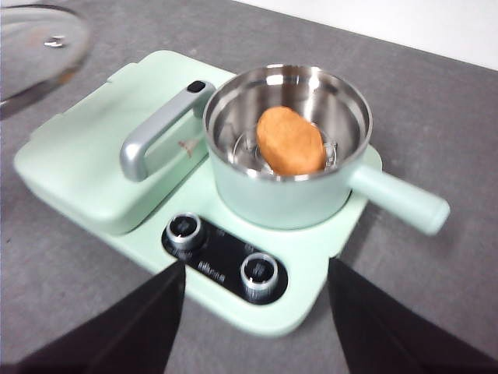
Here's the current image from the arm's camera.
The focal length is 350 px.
1. Which direction, right or left, do you sweep the lid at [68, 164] to get it closer to the gripper, as the camera sees it?
right
2. Does moving the lid leftward, as the camera sees it, eat into the gap between it and the orange-brown potato?
no
